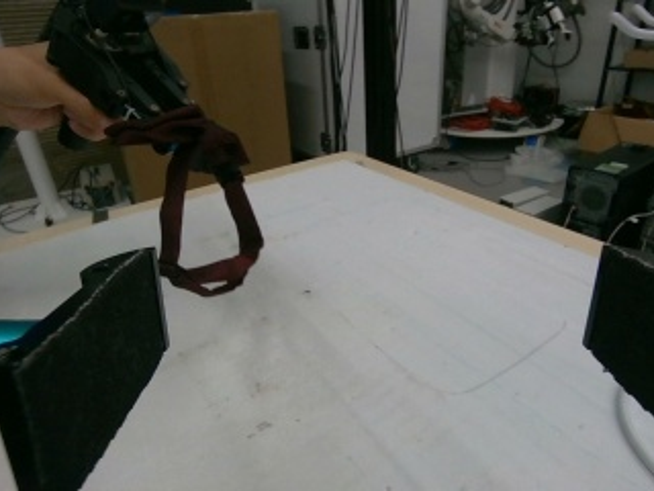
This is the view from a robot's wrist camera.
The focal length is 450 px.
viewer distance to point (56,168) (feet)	7.3
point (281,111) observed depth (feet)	6.8
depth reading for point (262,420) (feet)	0.9
